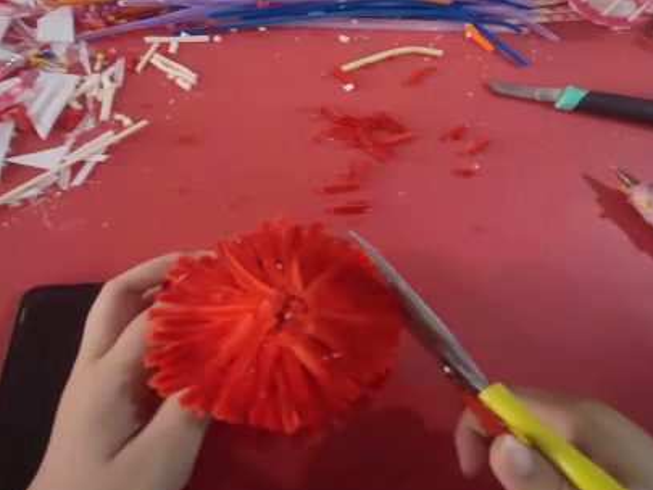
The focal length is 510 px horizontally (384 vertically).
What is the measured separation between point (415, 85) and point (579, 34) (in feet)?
0.643

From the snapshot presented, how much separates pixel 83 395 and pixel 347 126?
27.1cm

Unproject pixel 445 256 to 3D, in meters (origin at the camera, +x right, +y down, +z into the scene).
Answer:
(0.082, 0.009, 0.368)

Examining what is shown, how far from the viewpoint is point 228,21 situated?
1.293 feet

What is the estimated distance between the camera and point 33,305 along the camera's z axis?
0.331 metres

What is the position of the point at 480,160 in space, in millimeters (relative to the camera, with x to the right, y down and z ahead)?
(122, -86, 392)

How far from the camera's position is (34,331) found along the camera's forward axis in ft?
1.072

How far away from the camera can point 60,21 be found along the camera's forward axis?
1.242 feet

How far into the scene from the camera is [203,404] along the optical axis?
0.225 metres

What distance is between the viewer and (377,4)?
0.407 meters

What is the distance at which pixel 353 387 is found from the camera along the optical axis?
22.9 centimetres

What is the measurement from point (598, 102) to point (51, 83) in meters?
0.449

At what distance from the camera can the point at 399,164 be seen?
1.260ft

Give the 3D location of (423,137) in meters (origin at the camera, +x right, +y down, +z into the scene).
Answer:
(0.077, -0.112, 0.391)

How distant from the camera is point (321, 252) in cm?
24.2
